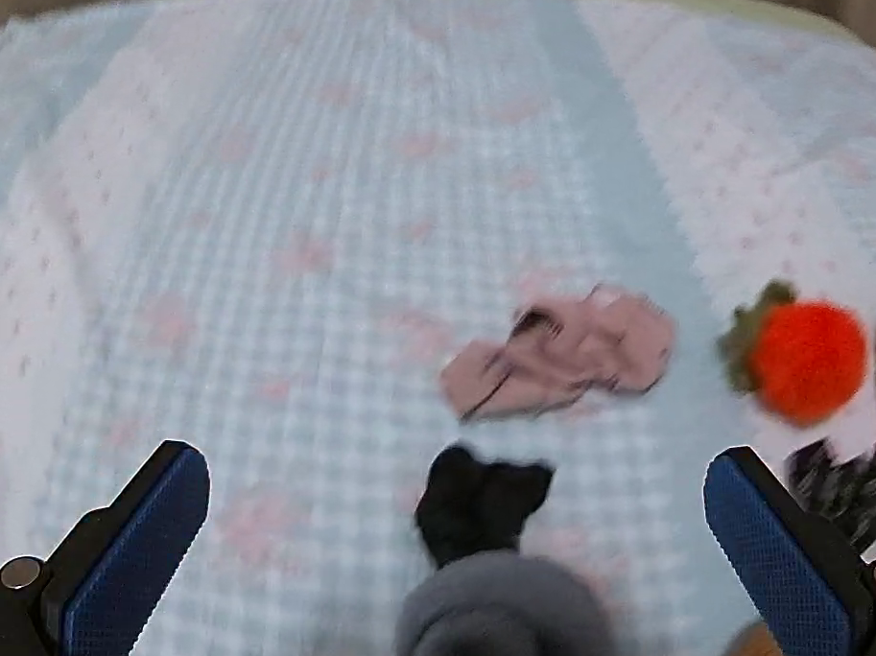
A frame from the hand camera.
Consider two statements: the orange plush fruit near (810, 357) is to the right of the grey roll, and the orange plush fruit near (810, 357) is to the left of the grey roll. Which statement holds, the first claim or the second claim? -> The first claim.
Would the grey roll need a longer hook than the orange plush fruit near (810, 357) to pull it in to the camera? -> No.
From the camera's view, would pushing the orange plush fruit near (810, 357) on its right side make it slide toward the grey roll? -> Yes.
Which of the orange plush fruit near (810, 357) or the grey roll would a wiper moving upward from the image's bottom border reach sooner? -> The grey roll.
